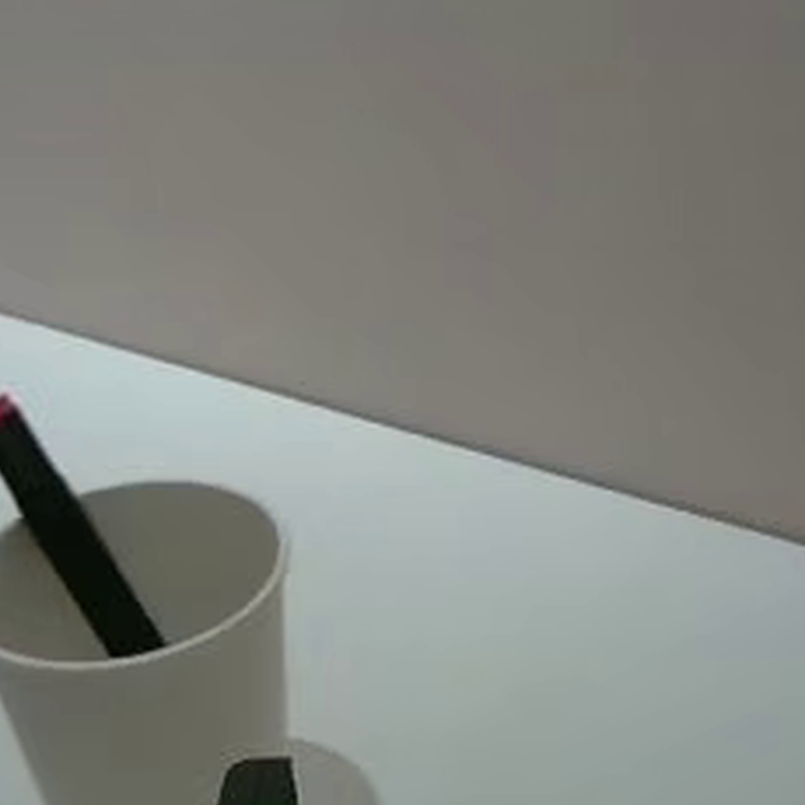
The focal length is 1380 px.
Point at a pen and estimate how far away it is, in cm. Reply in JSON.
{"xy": [78, 554], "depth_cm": 38.8}
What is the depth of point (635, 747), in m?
0.480
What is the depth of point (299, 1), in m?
0.580
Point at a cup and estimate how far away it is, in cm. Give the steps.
Pixel: (131, 736)
Edges: (21, 747), (282, 627)
Size in pixels = √((282 - 21)² + (747 - 627)²) = 287 px
Physical size ≈ 7.5 cm
Depth = focal length · physical size / size in pixels = 1380 · 7.5 / 287 = 36.1 cm
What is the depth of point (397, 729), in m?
0.490
